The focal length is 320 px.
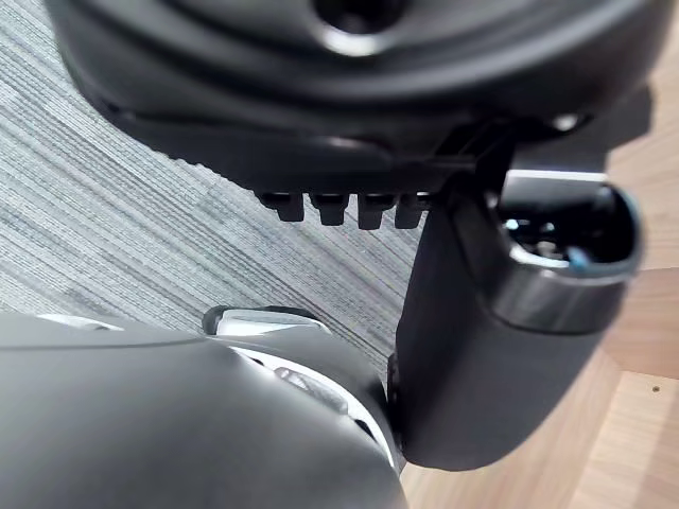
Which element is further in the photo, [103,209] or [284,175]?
[103,209]

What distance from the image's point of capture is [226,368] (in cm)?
7.0

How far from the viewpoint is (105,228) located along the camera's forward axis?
478 millimetres

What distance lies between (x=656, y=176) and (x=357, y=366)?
469mm

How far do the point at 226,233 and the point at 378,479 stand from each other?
20.54 inches

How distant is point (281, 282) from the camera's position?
0.565m

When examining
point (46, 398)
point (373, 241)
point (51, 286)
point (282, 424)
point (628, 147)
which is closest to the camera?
point (46, 398)

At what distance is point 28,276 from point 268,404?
582mm

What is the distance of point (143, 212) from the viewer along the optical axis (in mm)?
495

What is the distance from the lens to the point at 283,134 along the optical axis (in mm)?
46

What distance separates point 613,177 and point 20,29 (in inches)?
34.23

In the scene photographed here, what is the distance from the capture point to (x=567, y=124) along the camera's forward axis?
4.2cm

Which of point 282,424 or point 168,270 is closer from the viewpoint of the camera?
point 282,424

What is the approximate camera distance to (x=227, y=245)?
53.6 centimetres

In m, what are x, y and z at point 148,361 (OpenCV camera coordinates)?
(-0.040, 0.017, 0.062)

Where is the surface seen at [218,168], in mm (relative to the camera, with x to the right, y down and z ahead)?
(-26, -20, 60)

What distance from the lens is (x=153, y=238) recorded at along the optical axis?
1.637 feet

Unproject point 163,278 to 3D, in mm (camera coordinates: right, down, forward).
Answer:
(-301, 11, 502)

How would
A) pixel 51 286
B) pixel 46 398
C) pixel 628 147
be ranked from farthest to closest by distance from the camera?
pixel 51 286 > pixel 628 147 > pixel 46 398

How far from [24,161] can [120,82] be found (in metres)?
0.614

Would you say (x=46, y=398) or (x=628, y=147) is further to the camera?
(x=628, y=147)

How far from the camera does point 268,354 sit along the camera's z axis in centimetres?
8.4

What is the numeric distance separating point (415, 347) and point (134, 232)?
0.552m
